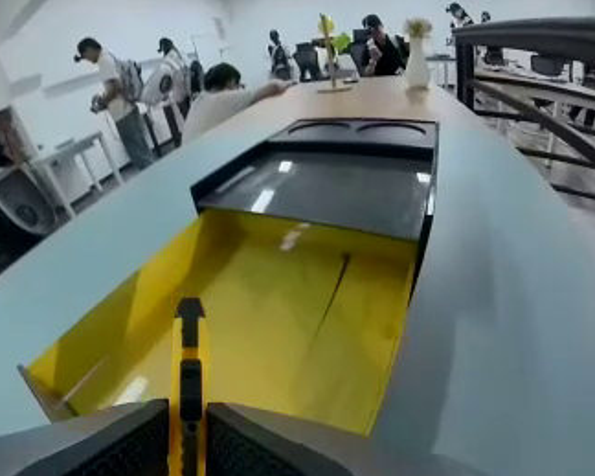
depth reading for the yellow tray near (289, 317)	20.9cm.
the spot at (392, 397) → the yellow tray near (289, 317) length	9.0cm.
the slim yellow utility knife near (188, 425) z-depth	8.4cm.
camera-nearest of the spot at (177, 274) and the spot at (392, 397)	The spot at (392, 397).
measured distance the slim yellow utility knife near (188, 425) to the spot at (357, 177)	24.1cm.
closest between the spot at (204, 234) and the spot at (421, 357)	The spot at (421, 357).
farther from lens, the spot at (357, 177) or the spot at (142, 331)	The spot at (357, 177).
